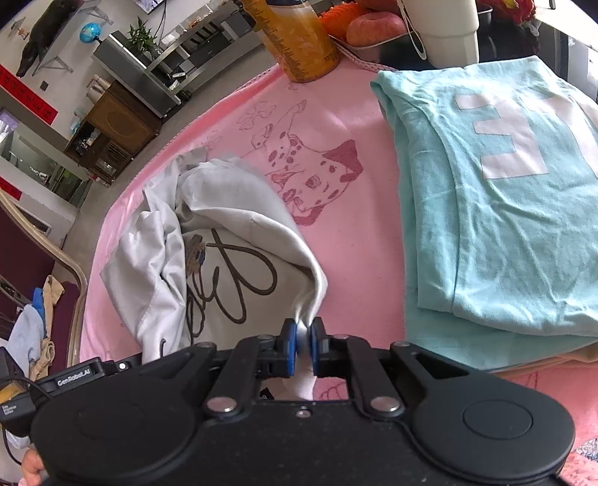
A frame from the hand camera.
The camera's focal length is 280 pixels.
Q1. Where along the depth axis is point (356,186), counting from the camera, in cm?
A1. The camera sees point (356,186) at a depth of 22.4 cm.

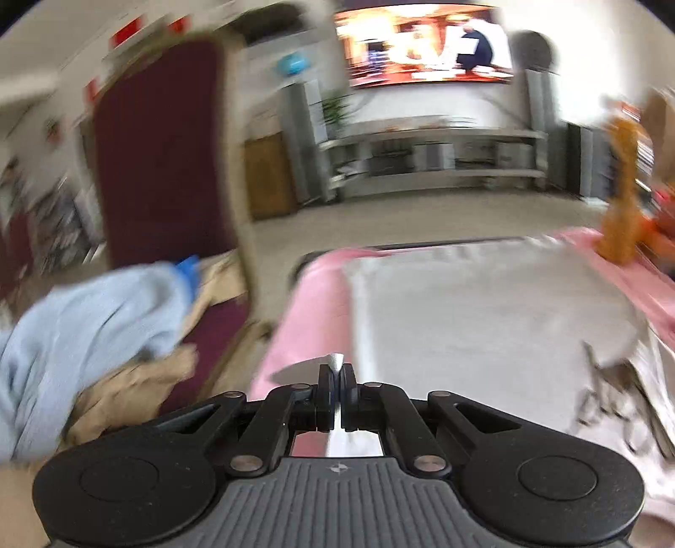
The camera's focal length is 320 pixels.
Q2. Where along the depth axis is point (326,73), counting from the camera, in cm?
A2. The camera sees point (326,73) at a depth of 188.8 cm.

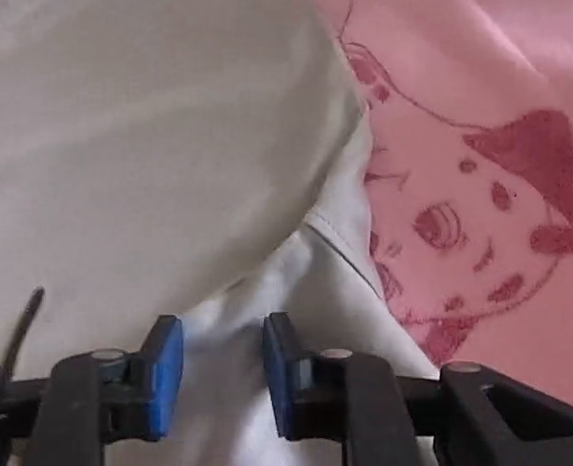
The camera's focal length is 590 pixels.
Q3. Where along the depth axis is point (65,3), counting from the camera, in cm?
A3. The camera sees point (65,3) at a depth of 31.9 cm.

